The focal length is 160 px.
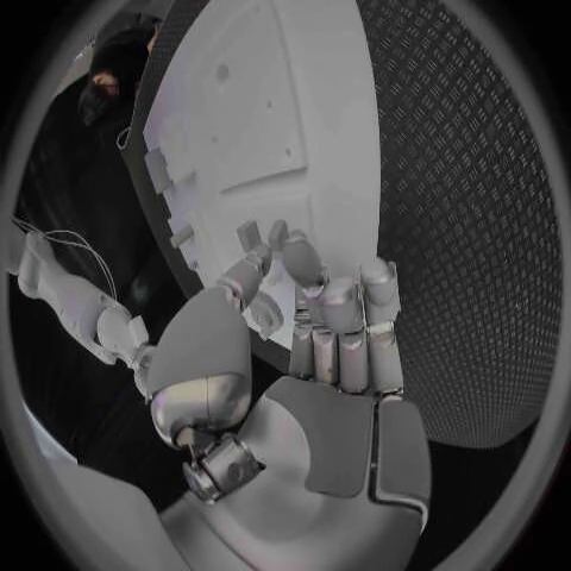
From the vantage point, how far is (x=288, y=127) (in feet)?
0.30

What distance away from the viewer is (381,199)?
0.310 ft

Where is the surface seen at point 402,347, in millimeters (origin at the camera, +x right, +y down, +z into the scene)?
(124, 54, 146)

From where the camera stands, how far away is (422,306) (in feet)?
0.37

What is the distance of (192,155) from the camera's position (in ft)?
0.51

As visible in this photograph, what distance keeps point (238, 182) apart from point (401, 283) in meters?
0.16

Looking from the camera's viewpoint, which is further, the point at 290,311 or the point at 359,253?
the point at 290,311

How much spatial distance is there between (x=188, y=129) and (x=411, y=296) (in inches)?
10.88

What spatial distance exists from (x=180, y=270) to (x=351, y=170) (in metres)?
0.54

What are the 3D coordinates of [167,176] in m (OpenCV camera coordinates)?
(-0.191, -0.137, 0.187)

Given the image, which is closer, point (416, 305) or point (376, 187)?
point (376, 187)

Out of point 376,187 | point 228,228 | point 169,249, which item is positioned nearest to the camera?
point 376,187

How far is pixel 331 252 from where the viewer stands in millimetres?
134

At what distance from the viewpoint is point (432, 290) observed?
100 millimetres

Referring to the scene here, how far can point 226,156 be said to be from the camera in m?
0.13

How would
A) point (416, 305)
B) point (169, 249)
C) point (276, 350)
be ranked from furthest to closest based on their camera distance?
point (169, 249) > point (276, 350) > point (416, 305)

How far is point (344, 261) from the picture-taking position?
0.13m

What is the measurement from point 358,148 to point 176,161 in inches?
8.15

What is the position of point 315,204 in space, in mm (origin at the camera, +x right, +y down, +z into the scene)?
(21, -51, 118)

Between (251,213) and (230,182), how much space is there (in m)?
0.04

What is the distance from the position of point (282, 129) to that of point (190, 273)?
403mm

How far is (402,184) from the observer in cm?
8.2

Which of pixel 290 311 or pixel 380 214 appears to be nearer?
pixel 380 214
